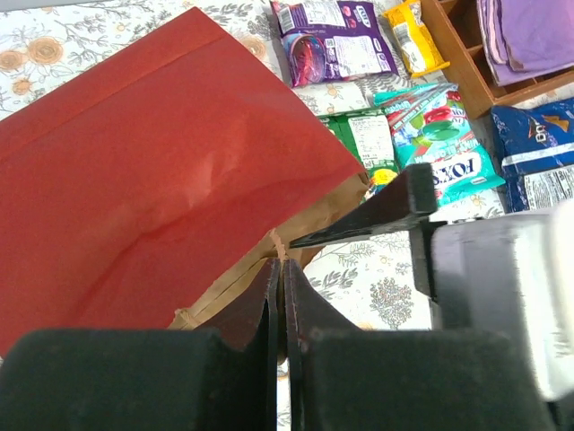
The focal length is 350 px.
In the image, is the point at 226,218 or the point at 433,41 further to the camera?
the point at 433,41

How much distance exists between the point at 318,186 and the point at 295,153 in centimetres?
3.4

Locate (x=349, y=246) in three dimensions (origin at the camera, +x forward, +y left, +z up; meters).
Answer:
(0.444, -0.077, -0.033)

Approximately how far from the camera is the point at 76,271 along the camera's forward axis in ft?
0.778

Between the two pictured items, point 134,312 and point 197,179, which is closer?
point 134,312

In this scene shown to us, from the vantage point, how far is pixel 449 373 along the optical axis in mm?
31

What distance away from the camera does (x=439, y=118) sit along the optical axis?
1.571 ft

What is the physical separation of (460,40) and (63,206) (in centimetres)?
53.6

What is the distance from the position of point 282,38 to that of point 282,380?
17.25 inches

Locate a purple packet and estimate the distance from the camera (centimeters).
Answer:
(327,46), 47.7 centimeters

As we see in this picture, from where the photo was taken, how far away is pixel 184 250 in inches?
9.36

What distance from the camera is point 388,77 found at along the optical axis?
1.689ft

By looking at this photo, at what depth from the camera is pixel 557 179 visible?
19.28 inches

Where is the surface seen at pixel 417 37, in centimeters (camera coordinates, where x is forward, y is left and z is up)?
(51.3, -19.1, 27.2)

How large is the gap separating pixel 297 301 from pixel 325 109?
0.430 metres

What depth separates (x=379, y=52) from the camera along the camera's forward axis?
49.9cm

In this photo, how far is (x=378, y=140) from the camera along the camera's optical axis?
18.07 inches

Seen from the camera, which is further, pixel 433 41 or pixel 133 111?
pixel 433 41
